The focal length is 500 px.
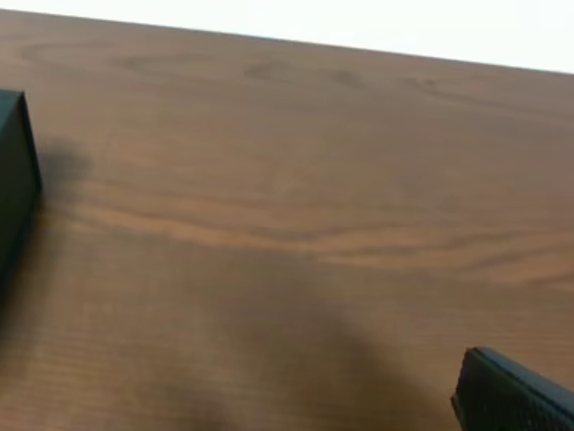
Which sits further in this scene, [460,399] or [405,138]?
[405,138]

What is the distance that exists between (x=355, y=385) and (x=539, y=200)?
24.7cm

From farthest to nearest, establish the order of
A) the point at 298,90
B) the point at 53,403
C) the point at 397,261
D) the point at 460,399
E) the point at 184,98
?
1. the point at 298,90
2. the point at 184,98
3. the point at 397,261
4. the point at 53,403
5. the point at 460,399

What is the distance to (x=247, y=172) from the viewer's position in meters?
0.396

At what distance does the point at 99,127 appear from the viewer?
0.408 meters

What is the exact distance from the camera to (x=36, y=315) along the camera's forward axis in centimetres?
26.7

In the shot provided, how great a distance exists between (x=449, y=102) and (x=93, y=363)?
0.430m

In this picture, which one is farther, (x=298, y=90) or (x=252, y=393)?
(x=298, y=90)

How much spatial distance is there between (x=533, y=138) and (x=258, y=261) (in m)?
0.319

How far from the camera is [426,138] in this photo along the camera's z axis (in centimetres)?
47.5

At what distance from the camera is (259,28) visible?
0.581 meters

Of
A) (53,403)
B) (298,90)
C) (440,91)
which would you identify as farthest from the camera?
(440,91)

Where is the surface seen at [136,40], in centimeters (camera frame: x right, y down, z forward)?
(-16.7, -19.4, 53.5)

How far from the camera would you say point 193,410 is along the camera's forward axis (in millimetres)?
248

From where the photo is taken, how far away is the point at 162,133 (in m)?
0.415

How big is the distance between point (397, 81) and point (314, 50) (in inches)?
3.99

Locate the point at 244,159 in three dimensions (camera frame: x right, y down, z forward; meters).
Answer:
(-0.035, -0.045, 0.406)

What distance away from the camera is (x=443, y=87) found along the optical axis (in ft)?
1.819

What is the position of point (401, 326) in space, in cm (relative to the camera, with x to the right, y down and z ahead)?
(6.7, 6.6, 31.1)

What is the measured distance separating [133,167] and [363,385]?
227 millimetres

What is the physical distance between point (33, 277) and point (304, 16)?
0.426 meters

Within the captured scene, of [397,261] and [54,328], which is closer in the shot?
[54,328]

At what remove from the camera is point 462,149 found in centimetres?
47.1
